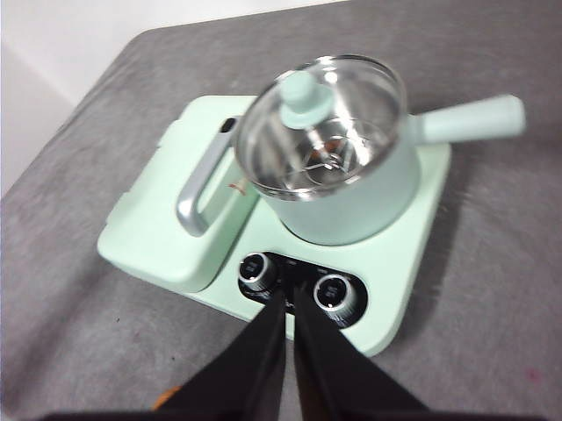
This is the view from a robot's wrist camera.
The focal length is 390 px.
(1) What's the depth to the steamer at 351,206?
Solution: 12.7 inches
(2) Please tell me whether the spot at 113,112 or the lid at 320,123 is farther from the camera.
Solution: the spot at 113,112
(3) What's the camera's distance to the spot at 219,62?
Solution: 29.8 inches
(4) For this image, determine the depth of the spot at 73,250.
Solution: 24.4 inches
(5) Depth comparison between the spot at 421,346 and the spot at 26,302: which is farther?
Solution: the spot at 26,302
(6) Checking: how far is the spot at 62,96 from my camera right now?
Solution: 60.0 inches
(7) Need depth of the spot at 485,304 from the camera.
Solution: 13.6 inches
